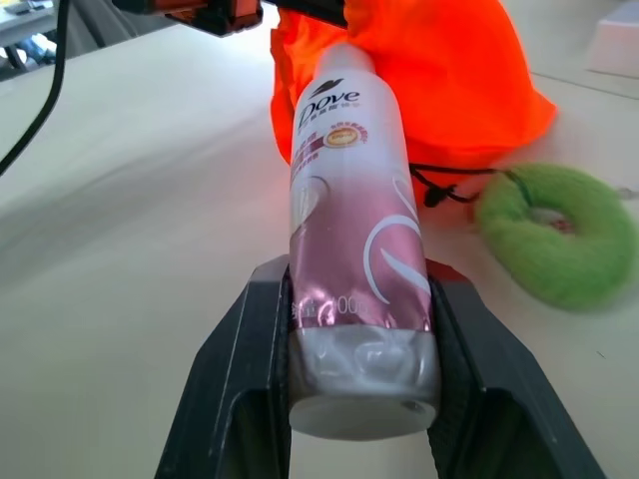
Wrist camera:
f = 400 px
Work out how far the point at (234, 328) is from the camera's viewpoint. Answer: about 6.5 cm
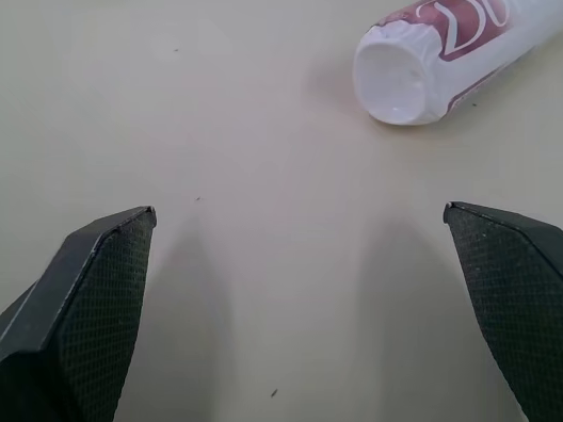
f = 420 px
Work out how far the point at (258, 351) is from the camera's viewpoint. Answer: about 10.0 cm
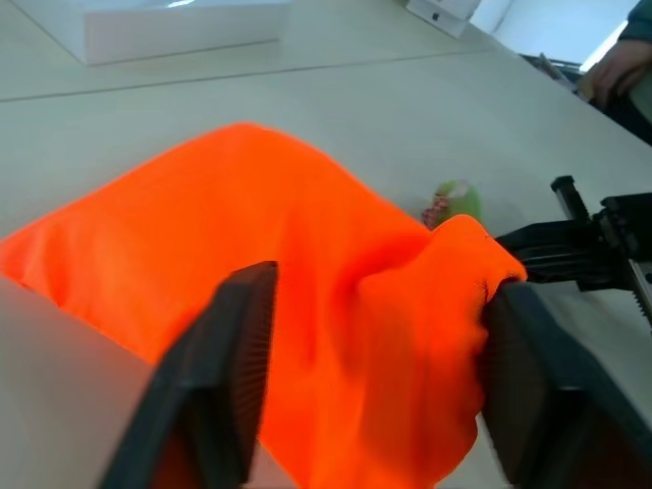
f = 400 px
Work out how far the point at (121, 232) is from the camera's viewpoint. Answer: about 14.5 cm
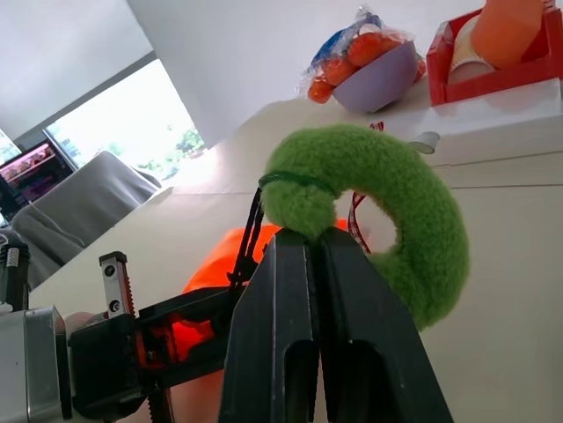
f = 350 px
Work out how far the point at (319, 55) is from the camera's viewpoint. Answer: about 50.5 cm
